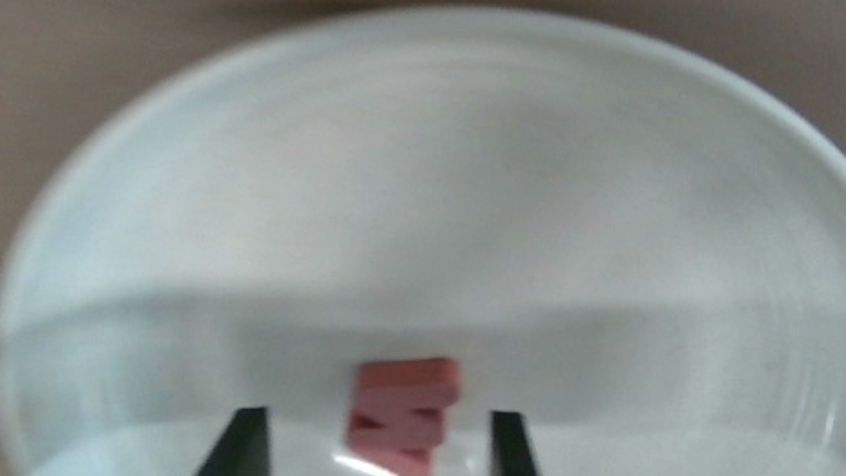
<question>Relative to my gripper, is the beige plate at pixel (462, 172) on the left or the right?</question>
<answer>right</answer>
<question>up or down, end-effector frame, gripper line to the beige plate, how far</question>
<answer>6.6 centimetres up</answer>
